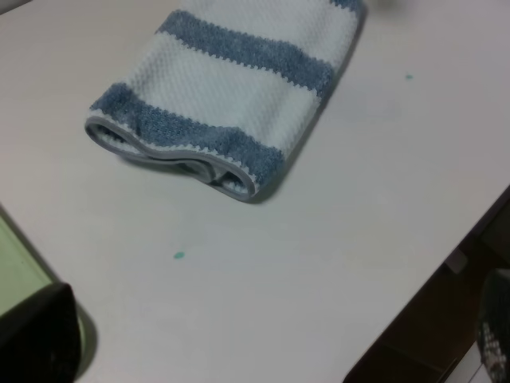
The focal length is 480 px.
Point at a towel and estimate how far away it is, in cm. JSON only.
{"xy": [218, 101], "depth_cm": 47.6}
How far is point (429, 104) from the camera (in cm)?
52.8
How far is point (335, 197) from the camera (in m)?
0.45
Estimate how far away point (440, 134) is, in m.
0.50
